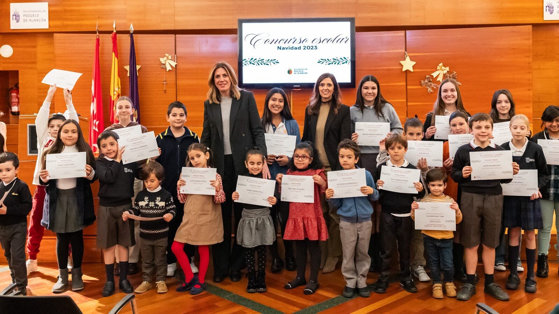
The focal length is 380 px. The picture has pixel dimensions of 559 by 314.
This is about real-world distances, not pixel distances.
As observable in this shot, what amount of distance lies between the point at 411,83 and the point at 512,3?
1923mm

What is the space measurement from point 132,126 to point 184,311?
155 cm

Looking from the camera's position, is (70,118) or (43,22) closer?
(70,118)

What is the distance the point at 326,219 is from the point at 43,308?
8.26ft

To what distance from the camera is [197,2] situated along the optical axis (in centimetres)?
593

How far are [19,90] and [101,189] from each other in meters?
4.54

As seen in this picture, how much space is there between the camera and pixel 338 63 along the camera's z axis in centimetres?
575

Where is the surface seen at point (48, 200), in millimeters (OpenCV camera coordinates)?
(-1873, 356, 3123)

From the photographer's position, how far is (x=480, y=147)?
2.89 metres

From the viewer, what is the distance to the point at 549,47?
5.95 m

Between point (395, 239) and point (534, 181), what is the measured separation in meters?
1.13

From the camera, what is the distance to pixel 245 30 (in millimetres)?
5758

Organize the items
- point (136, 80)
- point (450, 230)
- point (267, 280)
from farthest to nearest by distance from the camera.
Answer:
point (136, 80) > point (267, 280) > point (450, 230)

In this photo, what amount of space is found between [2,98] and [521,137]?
7.50 meters

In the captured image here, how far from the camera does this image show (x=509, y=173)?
9.15 ft

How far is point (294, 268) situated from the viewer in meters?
3.65

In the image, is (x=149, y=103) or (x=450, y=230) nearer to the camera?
(x=450, y=230)

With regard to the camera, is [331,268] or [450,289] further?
[331,268]

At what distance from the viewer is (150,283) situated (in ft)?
10.6

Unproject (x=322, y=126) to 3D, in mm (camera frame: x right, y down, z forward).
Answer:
(394, -277, 3486)

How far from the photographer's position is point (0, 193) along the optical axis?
289 cm

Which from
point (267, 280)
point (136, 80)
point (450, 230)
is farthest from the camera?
point (136, 80)

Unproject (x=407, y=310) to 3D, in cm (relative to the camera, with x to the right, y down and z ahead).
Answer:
(90, 108, 269)
